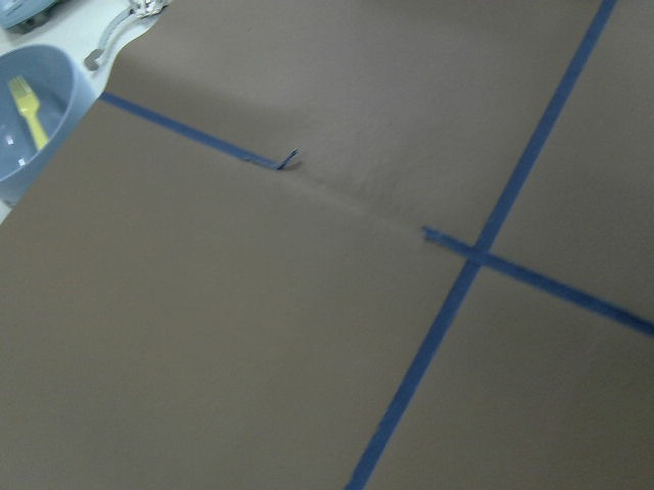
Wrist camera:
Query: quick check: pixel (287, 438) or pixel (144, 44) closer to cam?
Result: pixel (287, 438)
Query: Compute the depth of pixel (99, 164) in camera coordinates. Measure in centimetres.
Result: 41.9
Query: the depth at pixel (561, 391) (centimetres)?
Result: 26.6
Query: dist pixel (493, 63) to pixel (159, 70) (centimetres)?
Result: 28.9
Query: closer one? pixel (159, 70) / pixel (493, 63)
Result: pixel (493, 63)
